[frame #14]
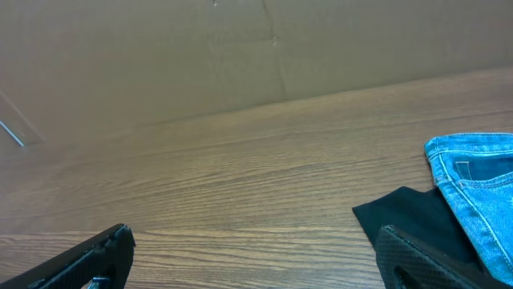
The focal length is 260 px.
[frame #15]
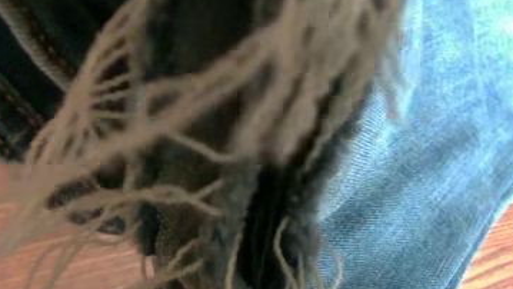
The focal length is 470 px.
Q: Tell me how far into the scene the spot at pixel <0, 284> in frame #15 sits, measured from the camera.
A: Estimated at 27.0 cm.
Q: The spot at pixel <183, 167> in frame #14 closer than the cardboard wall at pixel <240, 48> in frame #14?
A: Yes
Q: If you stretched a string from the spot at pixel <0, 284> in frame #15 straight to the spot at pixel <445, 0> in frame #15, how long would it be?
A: About 28.7 cm, straight-line.
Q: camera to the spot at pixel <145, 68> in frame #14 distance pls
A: Its depth is about 64.5 cm.
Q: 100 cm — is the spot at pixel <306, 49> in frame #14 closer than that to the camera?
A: Yes
